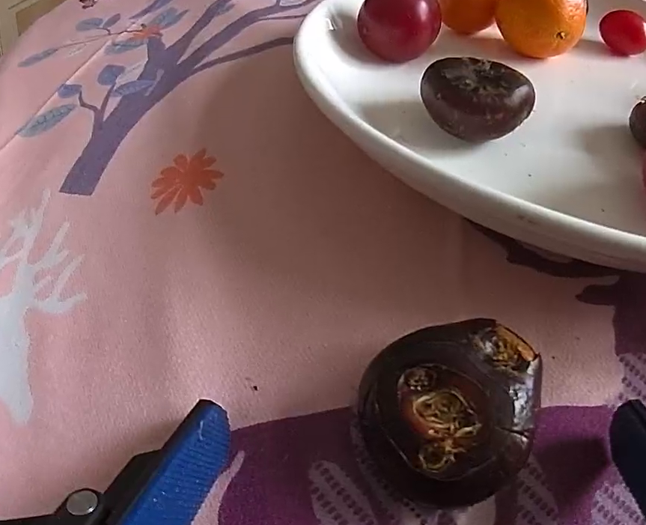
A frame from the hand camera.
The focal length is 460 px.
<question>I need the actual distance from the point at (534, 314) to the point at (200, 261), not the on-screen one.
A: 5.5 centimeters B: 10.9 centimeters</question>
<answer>B</answer>
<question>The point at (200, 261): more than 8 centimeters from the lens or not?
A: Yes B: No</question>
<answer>A</answer>
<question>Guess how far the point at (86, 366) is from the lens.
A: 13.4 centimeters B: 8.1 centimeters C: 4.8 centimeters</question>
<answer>A</answer>
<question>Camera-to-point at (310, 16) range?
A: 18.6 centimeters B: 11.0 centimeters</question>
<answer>A</answer>
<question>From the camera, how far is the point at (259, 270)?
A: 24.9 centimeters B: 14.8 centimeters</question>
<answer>B</answer>
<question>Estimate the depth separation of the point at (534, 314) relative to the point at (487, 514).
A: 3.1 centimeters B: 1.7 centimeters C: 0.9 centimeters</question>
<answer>A</answer>
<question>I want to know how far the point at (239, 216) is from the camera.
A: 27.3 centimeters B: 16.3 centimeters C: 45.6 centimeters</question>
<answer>B</answer>
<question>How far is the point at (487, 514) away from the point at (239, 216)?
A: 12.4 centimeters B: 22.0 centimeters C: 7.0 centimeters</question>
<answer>A</answer>
